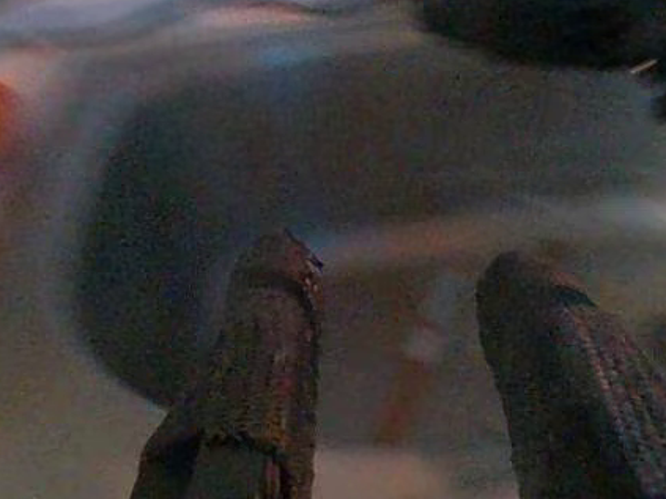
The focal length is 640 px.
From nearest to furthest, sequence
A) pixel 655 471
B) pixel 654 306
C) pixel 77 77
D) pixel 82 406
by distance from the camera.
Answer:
pixel 655 471 → pixel 82 406 → pixel 77 77 → pixel 654 306

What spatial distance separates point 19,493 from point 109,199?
6.59 inches

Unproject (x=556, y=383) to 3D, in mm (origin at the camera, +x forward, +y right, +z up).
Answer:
(70, 25, -15)

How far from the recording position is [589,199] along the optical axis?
0.51 meters

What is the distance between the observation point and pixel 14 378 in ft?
0.57

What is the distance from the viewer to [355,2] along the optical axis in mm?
474

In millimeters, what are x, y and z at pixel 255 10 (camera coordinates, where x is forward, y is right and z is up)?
(470, -57, 176)

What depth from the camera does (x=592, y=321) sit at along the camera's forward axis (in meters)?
0.07

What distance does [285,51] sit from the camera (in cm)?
41.2

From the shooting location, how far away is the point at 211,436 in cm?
6.2

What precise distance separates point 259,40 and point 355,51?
64 millimetres

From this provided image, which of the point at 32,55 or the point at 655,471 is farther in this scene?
the point at 32,55

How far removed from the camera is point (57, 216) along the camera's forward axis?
9.97 inches

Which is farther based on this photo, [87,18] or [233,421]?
[87,18]

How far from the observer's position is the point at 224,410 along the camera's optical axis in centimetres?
6.4

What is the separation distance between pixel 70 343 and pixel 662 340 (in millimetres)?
398

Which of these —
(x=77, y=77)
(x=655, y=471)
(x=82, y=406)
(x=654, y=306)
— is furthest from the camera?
(x=654, y=306)

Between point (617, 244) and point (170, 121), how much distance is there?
351 millimetres

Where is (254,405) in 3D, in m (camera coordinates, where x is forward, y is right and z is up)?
(0.064, -0.008, -0.016)

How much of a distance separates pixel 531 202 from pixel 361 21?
0.20 m

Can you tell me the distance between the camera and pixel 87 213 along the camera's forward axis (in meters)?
0.26

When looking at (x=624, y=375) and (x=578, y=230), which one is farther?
(x=578, y=230)

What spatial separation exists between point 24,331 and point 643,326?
0.41 metres
